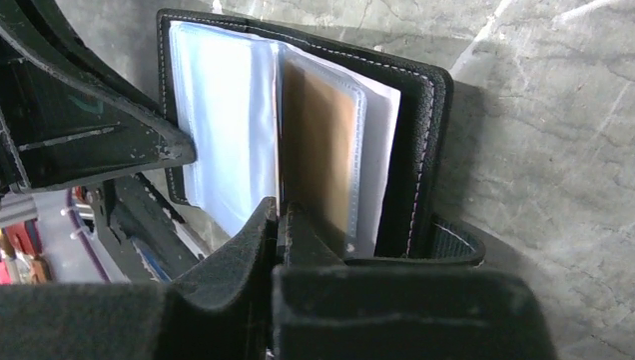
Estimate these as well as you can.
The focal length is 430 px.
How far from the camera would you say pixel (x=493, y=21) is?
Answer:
0.106 meters from the camera.
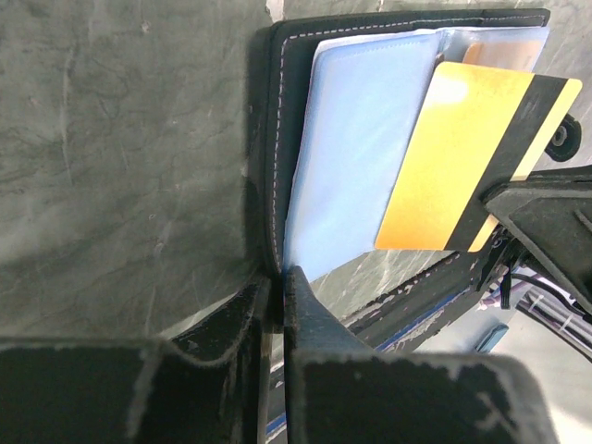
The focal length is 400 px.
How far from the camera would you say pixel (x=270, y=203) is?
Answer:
0.120 meters from the camera.
